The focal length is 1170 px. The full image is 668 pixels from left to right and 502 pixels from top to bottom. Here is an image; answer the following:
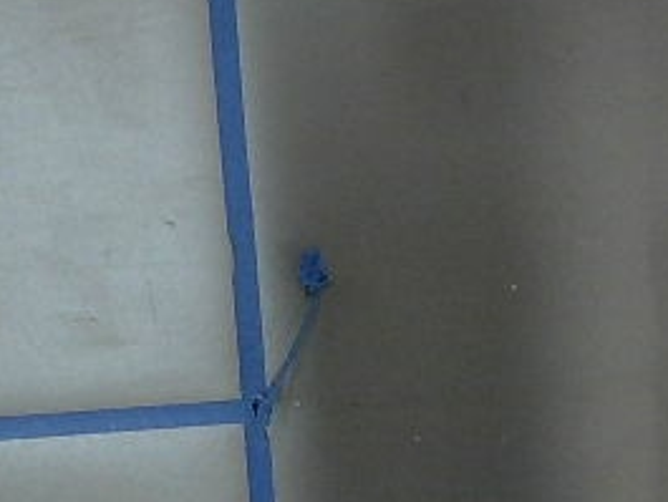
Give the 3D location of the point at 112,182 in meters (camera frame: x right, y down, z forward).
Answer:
(-0.084, -0.026, 0.436)

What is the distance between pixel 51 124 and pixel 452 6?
15.4 cm

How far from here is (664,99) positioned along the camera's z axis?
1.433 ft

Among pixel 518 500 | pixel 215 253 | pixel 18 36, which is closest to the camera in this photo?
pixel 18 36

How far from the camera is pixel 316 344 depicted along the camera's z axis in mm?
459

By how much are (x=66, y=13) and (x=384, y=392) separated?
19.0 cm

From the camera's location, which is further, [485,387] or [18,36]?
[485,387]

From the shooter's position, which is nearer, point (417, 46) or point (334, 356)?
point (417, 46)

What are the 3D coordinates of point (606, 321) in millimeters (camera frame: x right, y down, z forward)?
(104, 27, 461)

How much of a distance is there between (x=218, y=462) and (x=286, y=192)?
0.372 feet

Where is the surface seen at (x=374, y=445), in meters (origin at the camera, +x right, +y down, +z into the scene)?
(0.016, 0.076, 0.472)

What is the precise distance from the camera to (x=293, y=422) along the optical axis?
468 millimetres

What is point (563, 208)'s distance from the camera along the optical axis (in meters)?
0.447

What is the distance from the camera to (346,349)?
18.09 inches

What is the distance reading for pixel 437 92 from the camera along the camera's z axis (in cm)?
43.2

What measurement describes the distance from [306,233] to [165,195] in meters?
0.055

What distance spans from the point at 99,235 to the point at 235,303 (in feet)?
0.191

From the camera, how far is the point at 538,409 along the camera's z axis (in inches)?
18.53

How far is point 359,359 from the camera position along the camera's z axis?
18.15 inches

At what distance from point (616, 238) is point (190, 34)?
17.8cm

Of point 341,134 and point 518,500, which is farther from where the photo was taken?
point 518,500

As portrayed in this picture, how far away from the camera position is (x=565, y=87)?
43.3 cm

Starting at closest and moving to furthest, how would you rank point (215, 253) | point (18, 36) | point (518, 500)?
point (18, 36) → point (215, 253) → point (518, 500)
